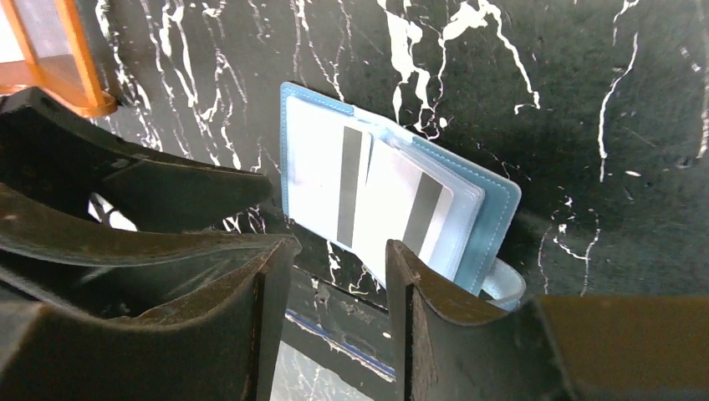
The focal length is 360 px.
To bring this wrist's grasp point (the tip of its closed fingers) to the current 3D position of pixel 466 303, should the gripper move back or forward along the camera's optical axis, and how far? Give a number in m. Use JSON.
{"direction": "back", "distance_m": 0.070}

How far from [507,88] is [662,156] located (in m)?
0.061

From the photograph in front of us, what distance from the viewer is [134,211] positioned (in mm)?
191

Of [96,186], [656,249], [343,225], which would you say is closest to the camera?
[656,249]

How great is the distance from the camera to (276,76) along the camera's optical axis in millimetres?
231

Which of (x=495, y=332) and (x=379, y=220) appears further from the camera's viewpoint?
(x=379, y=220)

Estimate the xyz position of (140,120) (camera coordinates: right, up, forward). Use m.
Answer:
(-0.229, 0.089, 0.384)

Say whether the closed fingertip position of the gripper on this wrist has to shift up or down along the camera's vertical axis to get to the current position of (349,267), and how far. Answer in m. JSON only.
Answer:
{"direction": "down", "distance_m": 0.030}

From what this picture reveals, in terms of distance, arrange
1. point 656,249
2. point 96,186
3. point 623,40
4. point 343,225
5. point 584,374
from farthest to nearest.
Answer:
point 343,225
point 96,186
point 656,249
point 623,40
point 584,374

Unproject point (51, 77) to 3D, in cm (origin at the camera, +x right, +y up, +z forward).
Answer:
(-36.2, 15.2, 42.8)

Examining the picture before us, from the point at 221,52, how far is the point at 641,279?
0.909ft

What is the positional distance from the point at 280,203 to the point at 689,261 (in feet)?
0.801

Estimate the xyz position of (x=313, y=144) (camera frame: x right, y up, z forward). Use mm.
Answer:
(-26, 37, 224)

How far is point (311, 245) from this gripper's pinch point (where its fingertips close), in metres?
0.145

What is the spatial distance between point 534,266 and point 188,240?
163 millimetres

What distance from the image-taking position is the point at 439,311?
0.073 meters

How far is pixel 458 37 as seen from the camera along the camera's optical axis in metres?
0.155

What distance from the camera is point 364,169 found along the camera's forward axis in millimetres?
206

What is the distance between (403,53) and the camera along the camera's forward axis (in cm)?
17.4

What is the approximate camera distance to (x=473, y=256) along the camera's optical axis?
0.172 m

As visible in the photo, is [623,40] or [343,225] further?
[343,225]

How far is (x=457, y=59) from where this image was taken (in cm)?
15.9

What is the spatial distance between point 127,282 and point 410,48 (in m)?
0.160

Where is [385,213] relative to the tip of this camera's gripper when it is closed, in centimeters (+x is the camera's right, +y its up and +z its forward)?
(2.5, 1.2, 5.4)

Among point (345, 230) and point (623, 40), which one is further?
point (345, 230)

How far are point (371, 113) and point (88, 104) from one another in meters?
0.348

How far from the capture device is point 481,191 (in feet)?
0.519
